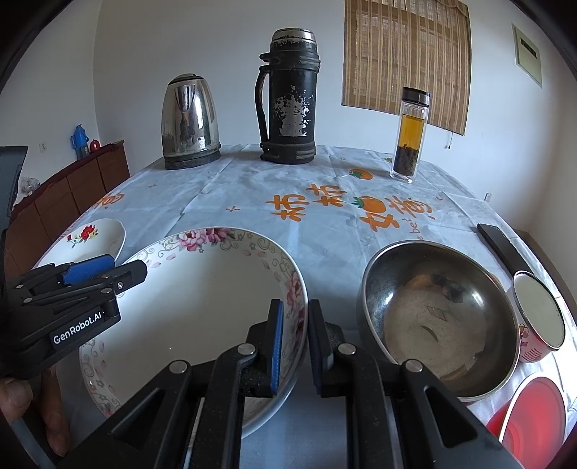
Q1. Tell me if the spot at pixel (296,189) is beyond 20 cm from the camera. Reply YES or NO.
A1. YES

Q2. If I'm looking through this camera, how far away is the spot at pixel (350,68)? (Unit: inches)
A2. 46.1 in

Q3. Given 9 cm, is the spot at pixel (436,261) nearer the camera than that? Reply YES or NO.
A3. NO

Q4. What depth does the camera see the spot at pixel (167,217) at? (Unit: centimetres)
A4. 27.8 cm

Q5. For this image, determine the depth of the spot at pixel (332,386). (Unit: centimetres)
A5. 6.3 cm

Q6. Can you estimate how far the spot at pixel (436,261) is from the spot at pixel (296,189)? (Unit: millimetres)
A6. 245 mm

